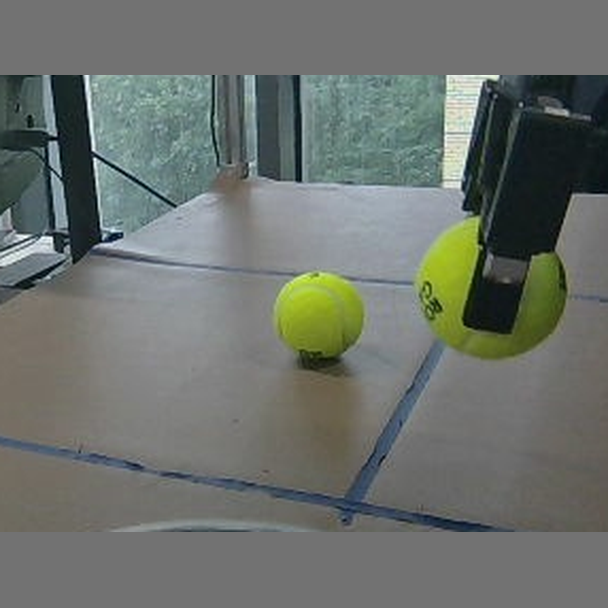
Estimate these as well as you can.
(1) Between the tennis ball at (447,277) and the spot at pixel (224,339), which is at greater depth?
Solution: the spot at pixel (224,339)
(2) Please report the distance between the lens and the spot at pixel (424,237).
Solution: about 1.106 m
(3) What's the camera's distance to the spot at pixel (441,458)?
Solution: about 0.618 m
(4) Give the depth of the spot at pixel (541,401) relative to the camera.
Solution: about 0.696 m
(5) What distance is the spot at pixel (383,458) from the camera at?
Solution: about 0.618 m
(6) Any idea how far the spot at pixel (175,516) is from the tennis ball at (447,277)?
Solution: about 0.208 m
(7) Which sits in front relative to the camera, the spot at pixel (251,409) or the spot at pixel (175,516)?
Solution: the spot at pixel (175,516)
